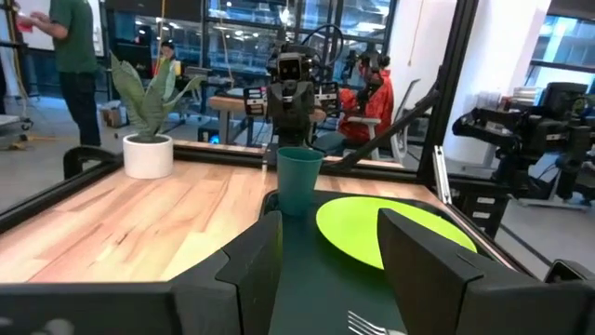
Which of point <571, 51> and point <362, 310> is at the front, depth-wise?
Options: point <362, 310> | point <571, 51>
point <362, 310>
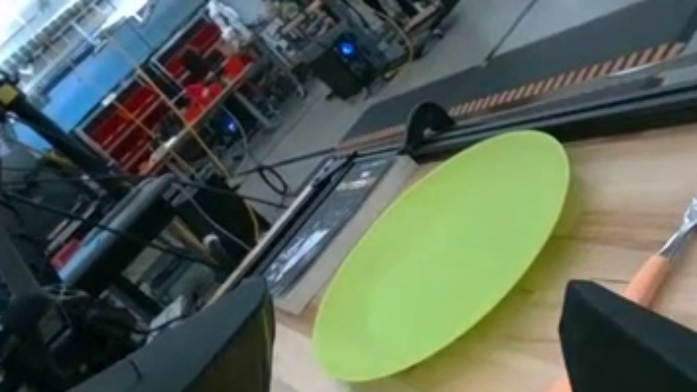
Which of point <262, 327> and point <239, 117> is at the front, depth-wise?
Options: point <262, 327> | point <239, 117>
point <262, 327>
